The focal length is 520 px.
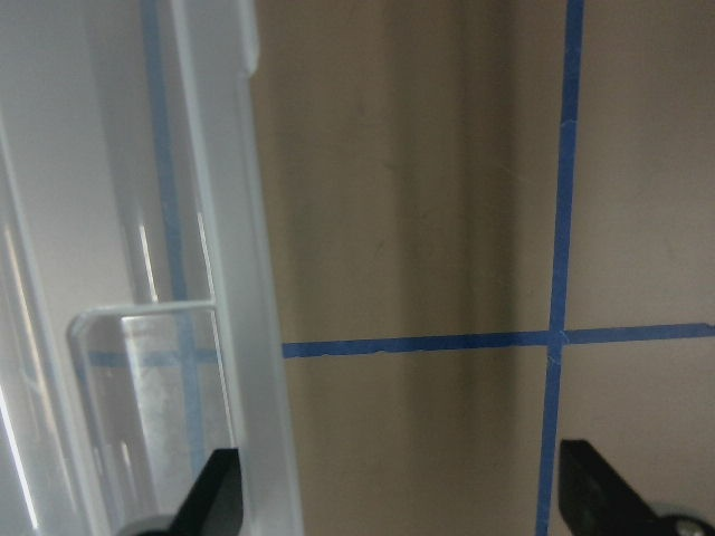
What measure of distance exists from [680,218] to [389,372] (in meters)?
0.210

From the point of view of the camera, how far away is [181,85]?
0.290 meters

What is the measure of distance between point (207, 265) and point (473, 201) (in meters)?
0.167

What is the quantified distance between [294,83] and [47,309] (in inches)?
7.99

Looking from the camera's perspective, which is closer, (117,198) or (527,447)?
(117,198)

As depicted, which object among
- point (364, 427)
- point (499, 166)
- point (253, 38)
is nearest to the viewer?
point (253, 38)

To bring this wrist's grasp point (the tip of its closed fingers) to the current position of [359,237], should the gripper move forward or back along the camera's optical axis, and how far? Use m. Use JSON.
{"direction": "forward", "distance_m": 0.157}

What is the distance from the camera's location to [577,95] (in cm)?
30.4

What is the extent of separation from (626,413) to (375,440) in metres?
0.174

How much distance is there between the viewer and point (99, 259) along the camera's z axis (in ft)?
1.016

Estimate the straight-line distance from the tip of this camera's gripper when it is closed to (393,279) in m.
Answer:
0.172

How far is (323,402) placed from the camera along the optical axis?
34.1cm

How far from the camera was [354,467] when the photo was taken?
354mm

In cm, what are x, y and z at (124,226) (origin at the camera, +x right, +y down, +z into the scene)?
(-14.2, -2.3, 30.6)

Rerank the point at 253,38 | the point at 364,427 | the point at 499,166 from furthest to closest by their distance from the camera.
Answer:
the point at 364,427 → the point at 499,166 → the point at 253,38

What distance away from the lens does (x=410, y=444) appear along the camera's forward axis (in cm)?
35.2

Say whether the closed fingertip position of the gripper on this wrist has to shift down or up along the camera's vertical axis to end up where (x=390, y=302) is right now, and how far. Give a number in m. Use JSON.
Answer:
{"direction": "up", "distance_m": 0.036}

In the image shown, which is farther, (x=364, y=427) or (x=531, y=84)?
(x=364, y=427)

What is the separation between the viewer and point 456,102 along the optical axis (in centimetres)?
30.1

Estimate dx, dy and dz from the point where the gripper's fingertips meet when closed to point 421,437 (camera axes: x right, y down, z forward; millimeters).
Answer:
(28, 58, 192)

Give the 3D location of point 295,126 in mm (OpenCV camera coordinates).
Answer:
(-40, -80, 299)

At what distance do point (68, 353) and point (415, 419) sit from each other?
0.741ft

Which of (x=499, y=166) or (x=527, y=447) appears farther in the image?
(x=527, y=447)

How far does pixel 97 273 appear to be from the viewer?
1.022ft

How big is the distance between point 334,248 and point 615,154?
18.0 cm

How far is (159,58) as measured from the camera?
286 millimetres

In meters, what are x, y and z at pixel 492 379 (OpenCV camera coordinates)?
(0.085, 0.076, 0.344)
